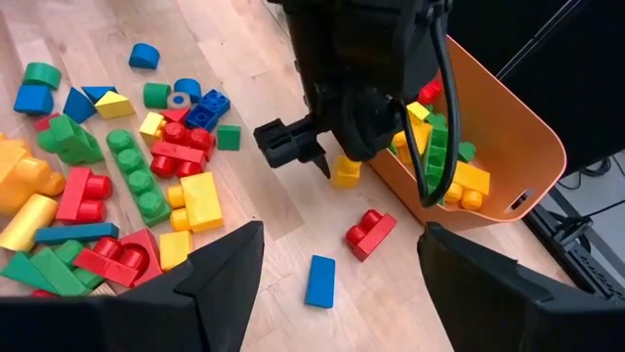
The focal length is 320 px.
Say how far the small green block at column 229, row 132 is from the blue block at column 319, row 291.
=> 24.1 cm
Verify: width of the blue block at column 319, row 291 > 5.9 cm? Yes or no?
=> no
Depth to the blue block at column 319, row 291, please.
=> 36.4 cm
longest dimension the blue block at column 319, row 291
=> 5.6 cm
Please report the distance between the lens and the orange tub.
=> 43.4 cm
